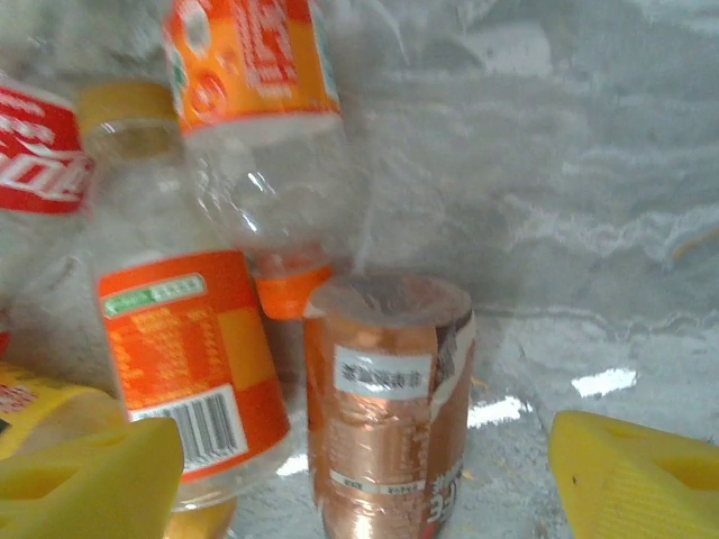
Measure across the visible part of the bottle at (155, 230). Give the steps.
Actual span ≈ 15.9 cm
Endpoints: (115, 81), (229, 498)
Span in pixels = √((229 - 115)² + (498 - 81)²) = 432 px
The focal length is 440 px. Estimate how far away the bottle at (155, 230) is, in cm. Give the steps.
Depth = focal length · actual span / span in pixels = 440 · 15.9 / 432 = 16.2 cm
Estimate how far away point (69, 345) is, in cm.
23.0
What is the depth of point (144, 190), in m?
0.165
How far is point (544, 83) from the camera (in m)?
0.165
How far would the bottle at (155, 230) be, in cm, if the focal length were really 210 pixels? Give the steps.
Depth = focal length · actual span / span in pixels = 210 · 15.9 / 432 = 7.7 cm
